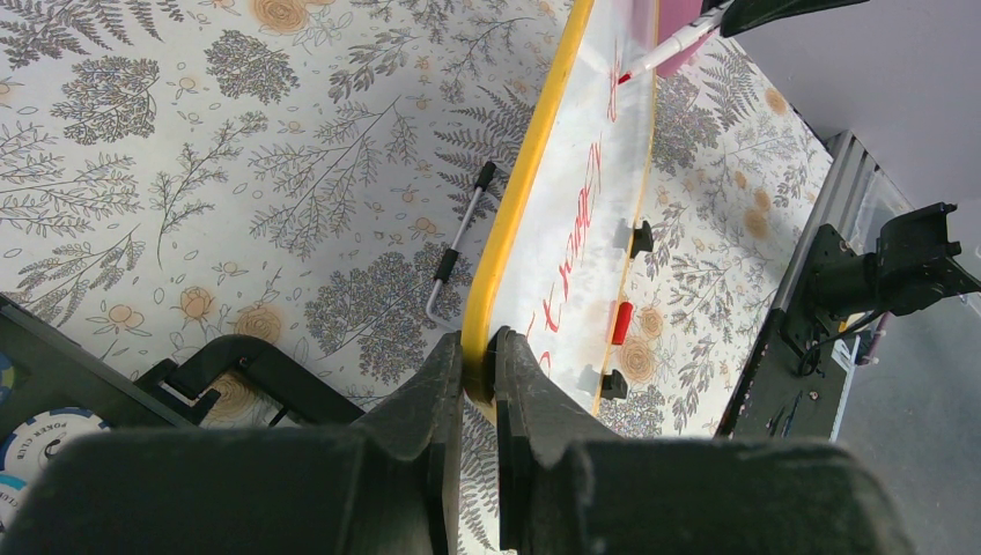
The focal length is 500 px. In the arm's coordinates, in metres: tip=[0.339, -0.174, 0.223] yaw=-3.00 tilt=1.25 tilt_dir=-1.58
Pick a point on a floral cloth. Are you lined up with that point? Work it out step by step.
Floral cloth: at (250, 141)
Going straight down, the gripper lands at: (356, 408)
Error right in the picture ≈ -0.093 m
Error up in the picture ≈ 0.178 m
Picture right, in the arm's axes = (cos(yaw), sin(yaw)) = (cos(-3.00), sin(-3.00)) = (-0.990, -0.141)
Picture up, in the arm's axes = (-sin(yaw), cos(yaw)) = (0.141, -0.990)
Move = error right × picture right + error up × picture up = -0.093 × (-0.990, -0.141) + 0.178 × (0.141, -0.990) = (0.117, -0.163) m
Target = tip + move = (0.339, -0.174) + (0.117, -0.163) = (0.456, -0.337) m
Distance to move = √(0.117² + (-0.163)²) = 0.201 m
Lined up (within 0.02 m)? 0.201 ≥ 0.02, so no
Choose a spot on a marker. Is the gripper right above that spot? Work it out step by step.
Marker: at (706, 23)
Going straight down, the gripper lands at: (356, 408)
Error right in the picture ≈ 0.119 m
Error up in the picture ≈ 0.179 m
Picture right, in the arm's axes = (cos(yaw), sin(yaw)) = (cos(-3.00), sin(-3.00)) = (-0.990, -0.141)
Picture up, in the arm's axes = (-sin(yaw), cos(yaw)) = (0.141, -0.990)
Move = error right × picture right + error up × picture up = 0.119 × (-0.990, -0.141) + 0.179 × (0.141, -0.990) = (-0.093, -0.194) m
Target = tip + move = (0.339, -0.174) + (-0.093, -0.194) = (0.246, -0.368) m
Distance to move = √((-0.093)² + (-0.194)²) = 0.215 m
Lined up (within 0.02 m)? 0.215 ≥ 0.02, so no
